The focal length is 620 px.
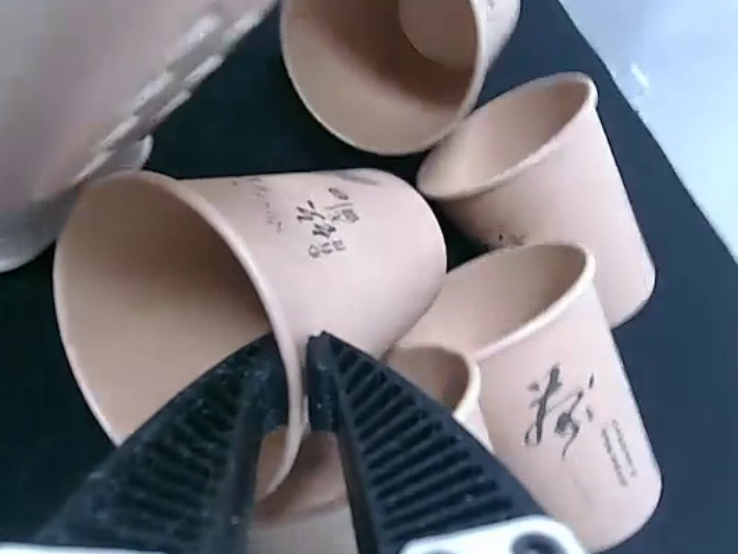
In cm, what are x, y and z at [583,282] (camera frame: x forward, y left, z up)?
(18.2, -6.2, -0.2)

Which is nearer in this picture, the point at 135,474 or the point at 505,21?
the point at 135,474

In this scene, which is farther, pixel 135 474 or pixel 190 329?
pixel 190 329

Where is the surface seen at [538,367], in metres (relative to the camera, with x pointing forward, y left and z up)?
(0.173, -0.047, -0.025)

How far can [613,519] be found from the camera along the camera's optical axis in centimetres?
19.1

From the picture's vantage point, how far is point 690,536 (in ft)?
1.00

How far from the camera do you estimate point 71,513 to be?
85 mm

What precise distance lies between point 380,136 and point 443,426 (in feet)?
0.51

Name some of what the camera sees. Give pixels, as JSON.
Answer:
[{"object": "cup", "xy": [329, 242]}]

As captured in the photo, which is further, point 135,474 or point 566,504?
point 566,504

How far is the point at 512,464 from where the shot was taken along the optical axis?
184mm

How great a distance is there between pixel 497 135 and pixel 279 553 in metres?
0.19

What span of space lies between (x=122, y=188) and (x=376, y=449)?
0.09m

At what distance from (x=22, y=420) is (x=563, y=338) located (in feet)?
0.46

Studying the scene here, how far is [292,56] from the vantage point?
225 mm

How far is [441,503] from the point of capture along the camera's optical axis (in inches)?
3.48

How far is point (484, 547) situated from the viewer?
0.08 m

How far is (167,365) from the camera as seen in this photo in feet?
0.55
